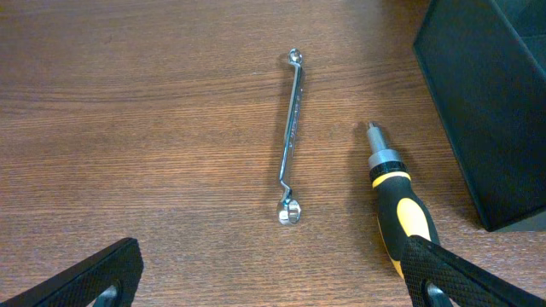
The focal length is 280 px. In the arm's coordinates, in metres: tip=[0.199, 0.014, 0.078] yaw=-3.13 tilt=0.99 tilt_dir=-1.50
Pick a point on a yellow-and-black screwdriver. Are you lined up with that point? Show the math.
Yellow-and-black screwdriver: pixel (404, 218)
Going straight down, the gripper lands at: (284, 281)
Offset right in the picture ≈ 0.071 m
Offset up in the picture ≈ 0.029 m
Picture right, in the arm's axes = (cos(yaw), sin(yaw)) = (cos(-3.13), sin(-3.13)) = (-1.000, -0.012)
Picture up, in the arm's axes = (-sin(yaw), cos(yaw)) = (0.012, -1.000)
Move = offset right · picture right + offset up · picture up = 0.071 · (-1.000, -0.012) + 0.029 · (0.012, -1.000) = (-0.071, -0.030) m
New position = tip + move = (0.199, 0.014) + (-0.071, -0.030) = (0.128, -0.016) m
Distance to move = √((-0.071)² + (-0.030)²) = 0.077 m
Lined up (within 0.02 m)? 0.077 ≥ 0.02, so no
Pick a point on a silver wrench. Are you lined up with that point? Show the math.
Silver wrench: pixel (288, 210)
Going straight down, the gripper lands at: (284, 281)
Offset right in the picture ≈ 0.004 m
Offset up in the picture ≈ 0.046 m
Picture right, in the arm's axes = (cos(yaw), sin(yaw)) = (cos(-3.13), sin(-3.13)) = (-1.000, -0.012)
Picture up, in the arm's axes = (-sin(yaw), cos(yaw)) = (0.012, -1.000)
Move = offset right · picture right + offset up · picture up = 0.004 · (-1.000, -0.012) + 0.046 · (0.012, -1.000) = (-0.003, -0.046) m
New position = tip + move = (0.199, 0.014) + (-0.003, -0.046) = (0.196, -0.032) m
Distance to move = √((-0.003)² + (-0.046)²) = 0.046 m
Lined up (within 0.02 m)? 0.046 ≥ 0.02, so no
